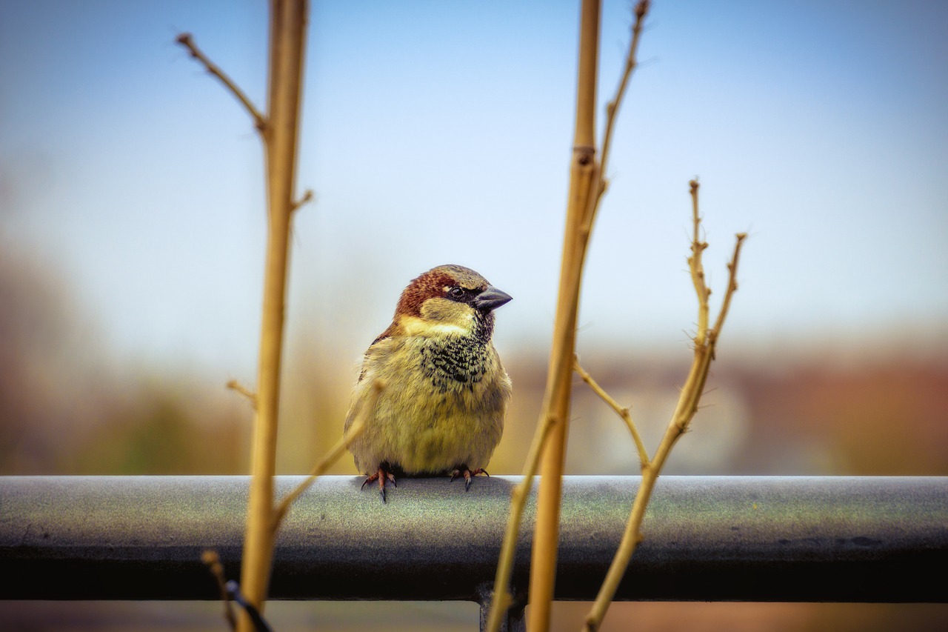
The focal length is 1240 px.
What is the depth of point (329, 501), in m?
0.321
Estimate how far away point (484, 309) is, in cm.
49.6
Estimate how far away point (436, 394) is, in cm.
46.3
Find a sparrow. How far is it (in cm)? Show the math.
Location: (433, 382)
Opposite edges: (384, 500), (466, 269)
Size in pixels = sqrt((466 - 384)^2 + (500 - 269)^2) = 245 px
Physical size: about 9.3 cm
Depth = focal length * physical size / size in pixels = 1240 * 9.3 / 245 = 47.1 cm
